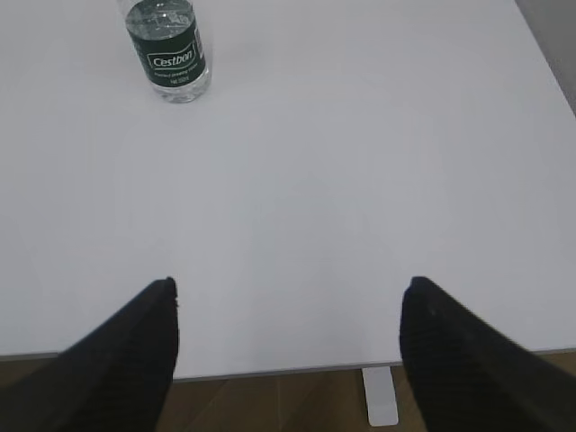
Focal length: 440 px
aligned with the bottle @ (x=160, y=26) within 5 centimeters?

nope

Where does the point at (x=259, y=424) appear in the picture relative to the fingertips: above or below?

In the picture, the point at (x=259, y=424) is below the fingertips.

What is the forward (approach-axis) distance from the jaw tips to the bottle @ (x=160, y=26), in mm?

The bottle @ (x=160, y=26) lies ahead of the gripper tips, along the gripper axis, by 291 millimeters.

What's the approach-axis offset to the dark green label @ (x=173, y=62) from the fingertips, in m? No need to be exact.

The dark green label @ (x=173, y=62) lies ahead of the gripper tips, along the gripper axis, by 0.31 meters.

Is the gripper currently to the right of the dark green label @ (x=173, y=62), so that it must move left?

yep

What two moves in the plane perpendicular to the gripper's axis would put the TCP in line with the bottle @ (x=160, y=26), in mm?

To center the bottle @ (x=160, y=26) on the tool axis, the gripper moves 96 millimeters to the left and 52 millimeters up.

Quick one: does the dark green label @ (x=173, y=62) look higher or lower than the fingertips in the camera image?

In the camera image, the dark green label @ (x=173, y=62) appears higher than the fingertips.

